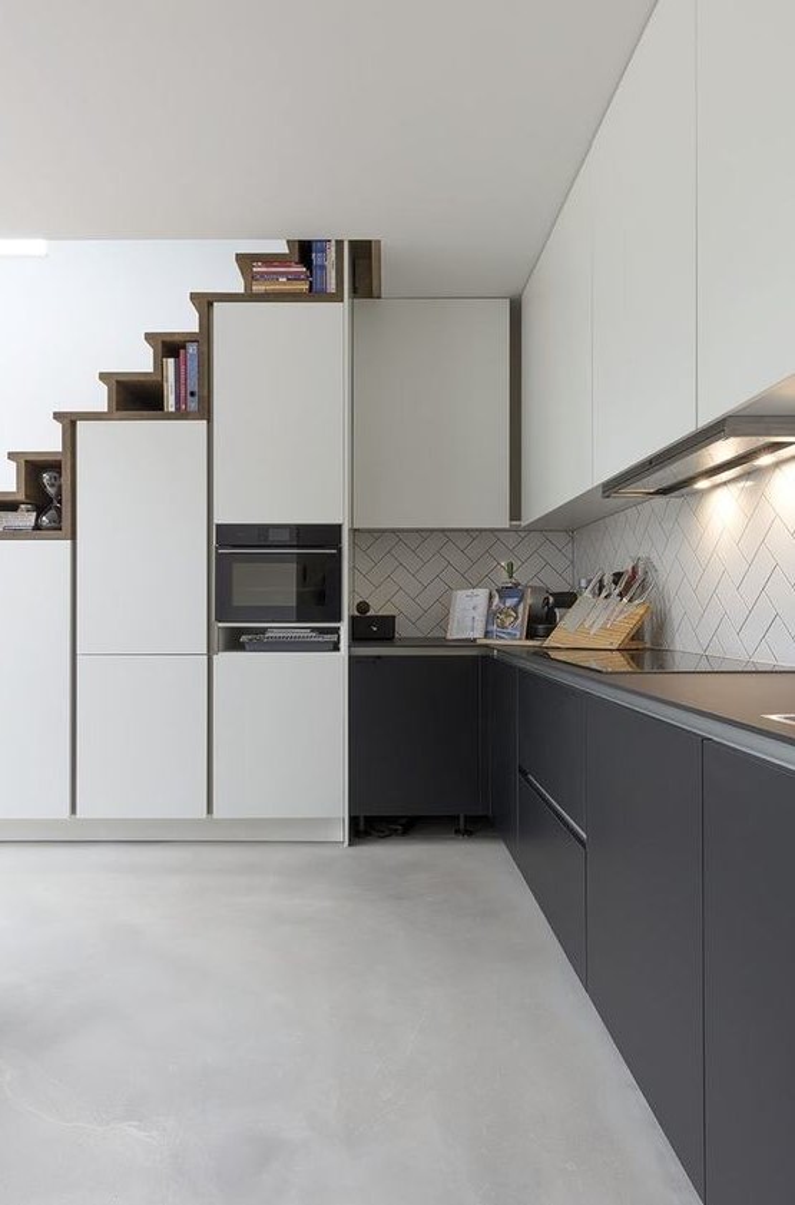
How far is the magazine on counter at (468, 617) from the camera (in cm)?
419.5
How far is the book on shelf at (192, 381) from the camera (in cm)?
375.2
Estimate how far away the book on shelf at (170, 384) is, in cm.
376.2
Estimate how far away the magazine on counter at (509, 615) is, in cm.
398.4
